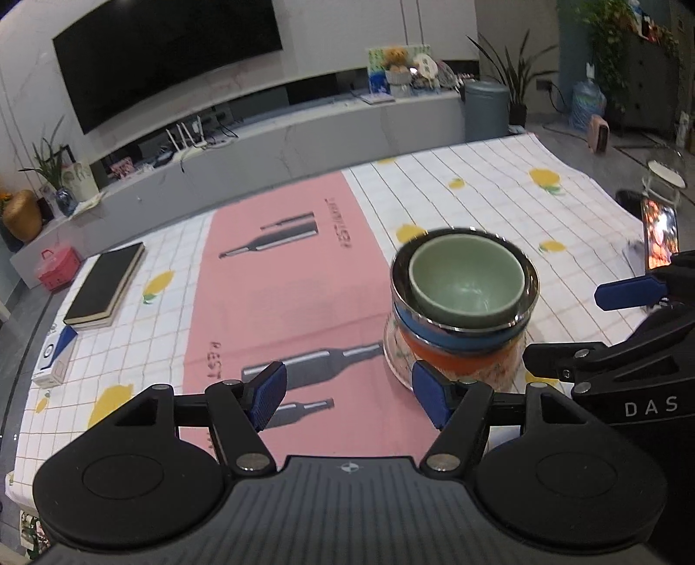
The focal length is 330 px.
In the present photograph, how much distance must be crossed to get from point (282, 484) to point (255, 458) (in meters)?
0.012

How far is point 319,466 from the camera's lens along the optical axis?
6.0 centimetres

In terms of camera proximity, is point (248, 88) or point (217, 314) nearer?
point (217, 314)

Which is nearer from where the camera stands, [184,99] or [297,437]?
[297,437]

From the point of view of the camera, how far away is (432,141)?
162.4 cm

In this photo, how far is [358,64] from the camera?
1.477 meters

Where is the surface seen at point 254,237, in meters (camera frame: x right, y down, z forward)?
(-0.165, -0.093, 0.549)

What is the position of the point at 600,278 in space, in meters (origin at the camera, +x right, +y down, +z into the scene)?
(0.359, -0.017, 0.359)

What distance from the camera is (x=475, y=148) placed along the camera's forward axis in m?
0.685

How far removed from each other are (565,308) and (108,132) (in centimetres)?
215.5

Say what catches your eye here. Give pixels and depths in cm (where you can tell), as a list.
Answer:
- small blue-and-white box (54,363)
- pink runner (282,283): 45.3 cm
- dark book (104,285): 50.2 cm
- patterned plate (398,363)
- green bowl (466,278): 28.7 cm
- orange bowl (451,364): 23.5 cm

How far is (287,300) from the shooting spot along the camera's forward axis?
1.401ft

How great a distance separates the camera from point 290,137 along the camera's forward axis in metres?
1.466

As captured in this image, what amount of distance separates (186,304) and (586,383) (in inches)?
19.53

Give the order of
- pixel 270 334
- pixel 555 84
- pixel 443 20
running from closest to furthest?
pixel 270 334 → pixel 443 20 → pixel 555 84

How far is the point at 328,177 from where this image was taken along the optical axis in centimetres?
67.6

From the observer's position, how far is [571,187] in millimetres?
529

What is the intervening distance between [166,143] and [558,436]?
1.976 metres
